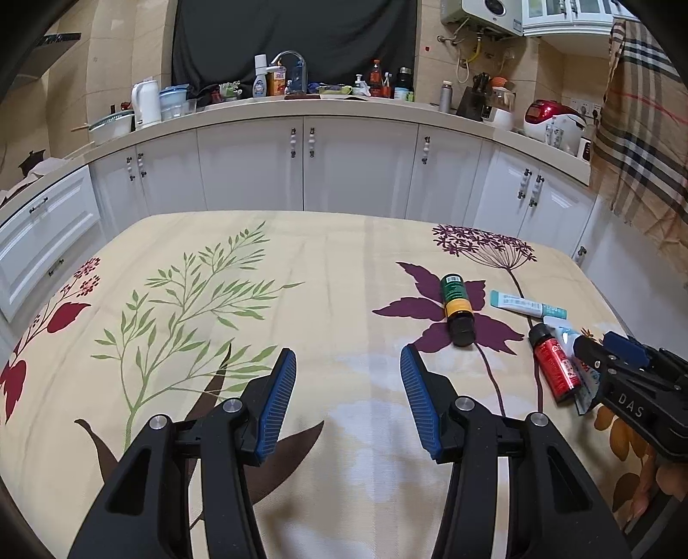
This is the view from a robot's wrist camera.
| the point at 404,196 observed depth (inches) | 41.0 |
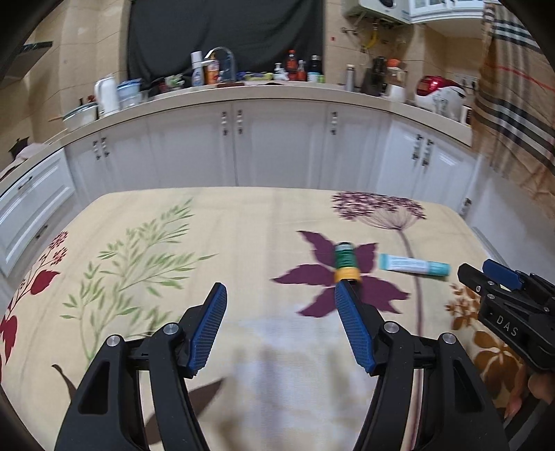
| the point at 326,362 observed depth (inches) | 5.4 |
